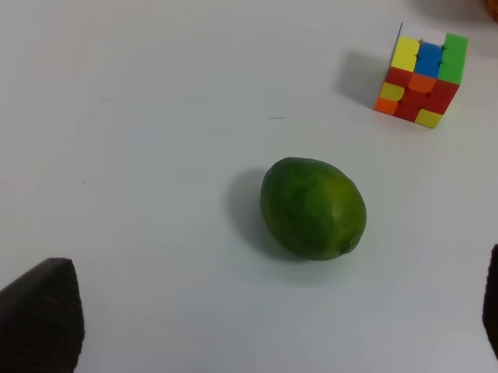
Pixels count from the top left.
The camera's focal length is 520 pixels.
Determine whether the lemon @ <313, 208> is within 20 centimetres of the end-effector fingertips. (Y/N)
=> Y
